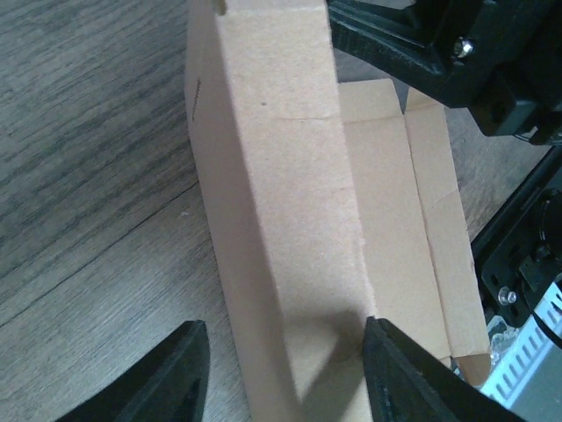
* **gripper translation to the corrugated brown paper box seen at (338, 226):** 0.014 metres to the right, 0.028 metres up, 0.013 metres forward
